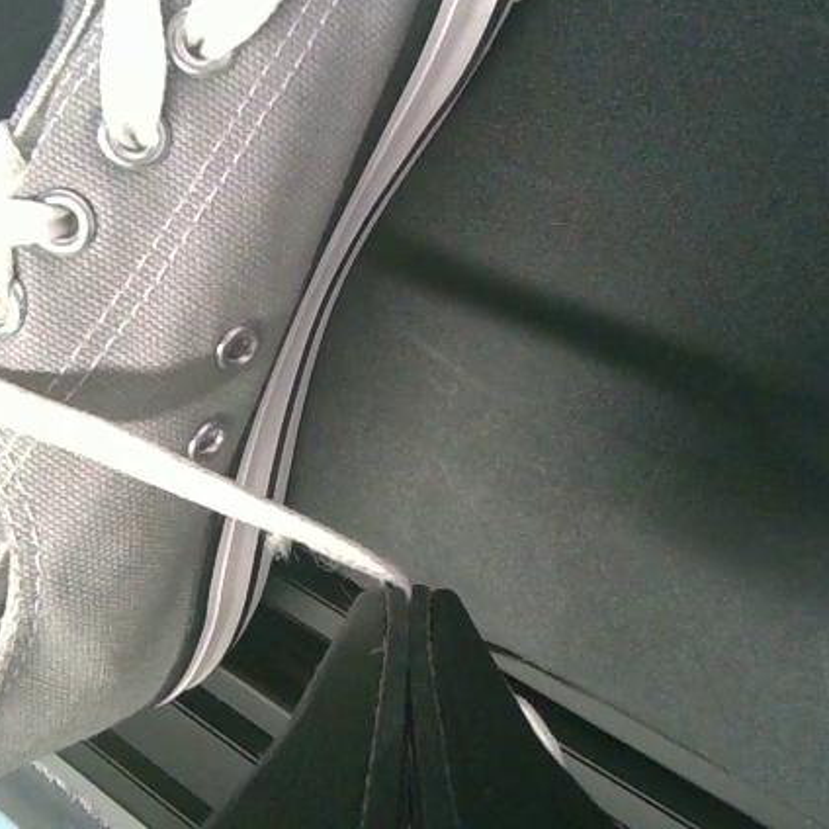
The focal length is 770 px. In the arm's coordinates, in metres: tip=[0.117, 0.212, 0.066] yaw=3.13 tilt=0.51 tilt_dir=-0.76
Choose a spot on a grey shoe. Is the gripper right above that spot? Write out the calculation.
Grey shoe: at (110, 302)
Going straight down, the gripper lands at: (526, 497)
Gap right in the image ≈ -0.051 m
Gap up in the image ≈ 0.040 m
Image right, in the arm's axes = (cos(yaw), sin(yaw)) = (cos(3.13), sin(3.13)) = (-1.000, 0.012)
Image up, in the arm's axes = (-sin(yaw), cos(yaw)) = (-0.012, -1.000)
Move = gap right × image right + gap up × image up = -0.051 × (-1.000, 0.012) + 0.040 × (-0.012, -1.000) = (0.051, -0.041) m
New position = tip + move = (0.117, 0.212) + (0.051, -0.041) = (0.168, 0.171) m
Length of the move = √(0.051² + (-0.041)²) = 0.065 m
Lined up (within 0.02 m)? 0.065 ≥ 0.02, so no
